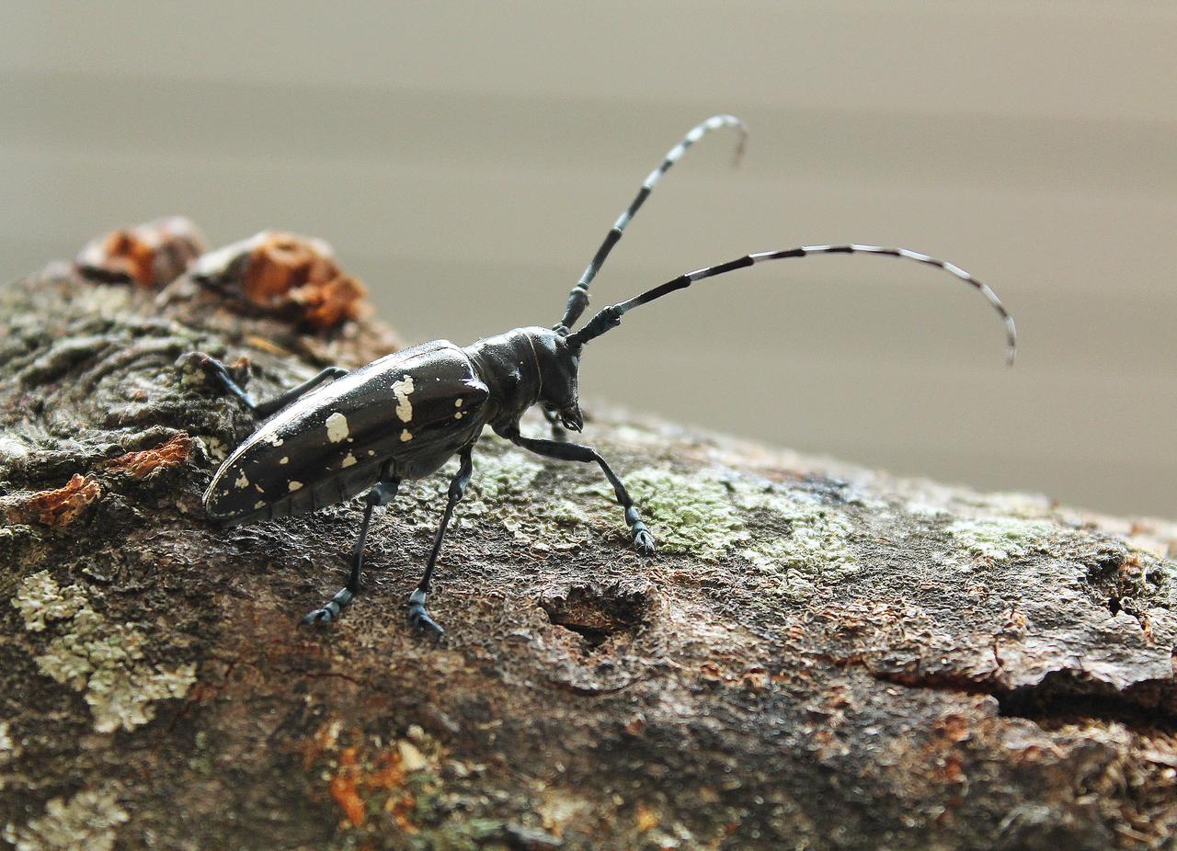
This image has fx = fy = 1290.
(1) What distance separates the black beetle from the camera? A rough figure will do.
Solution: Around 8 centimetres.
